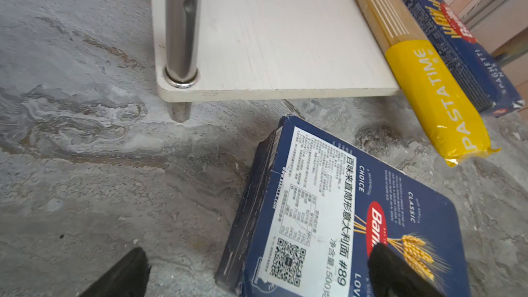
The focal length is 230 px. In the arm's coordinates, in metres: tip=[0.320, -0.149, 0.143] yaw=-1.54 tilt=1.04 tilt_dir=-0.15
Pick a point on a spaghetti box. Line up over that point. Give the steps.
Spaghetti box: pixel (490, 90)
Spot straight below the gripper: (212, 269)
Gap right in the picture ≈ 0.329 m
Gap up in the picture ≈ 0.185 m
Picture right, in the arm's axes = (cos(yaw), sin(yaw)) = (cos(-1.54), sin(-1.54)) = (0.031, -1.000)
Picture up, in the arm's axes = (-sin(yaw), cos(yaw)) = (1.000, 0.031)
Move = gap right × picture right + gap up × picture up = 0.329 × (0.031, -1.000) + 0.185 × (1.000, 0.031) = (0.195, -0.323) m
New position = tip + move = (0.320, -0.149) + (0.195, -0.323) = (0.515, -0.472) m
Distance to move = √(0.195² + (-0.323)²) = 0.377 m
Already lined up (within 0.02 m)? 0.377 ≥ 0.02, so no
